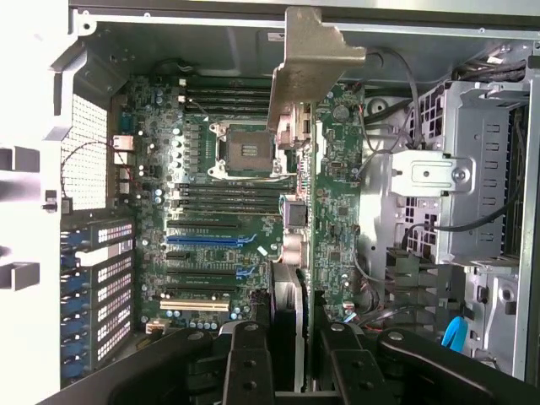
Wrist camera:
Work out how far the bracket at pixel [315, 63] is from the motherboard at pixel [211, 211]. Tell me briefly. -> ~338 mm
Check whether the motherboard at pixel [211, 211] lies at a greater depth than the bracket at pixel [315, 63]. Yes or no? -> Yes
How far apart, point to point, are the surface at [418, 165] and the surface at [488, 13]? Tell me briefly. -> roughly 142 mm
camera to the surface at [18, 229] distance pls
Tell me briefly. -> Maybe 439 mm.
The surface at [184, 320] or the surface at [418, 165], farther from camera? Tell me briefly. -> The surface at [184, 320] is deeper.
Quick one: depth of the surface at [42, 251]? Tell me briefly. -> I'd say 276 mm.
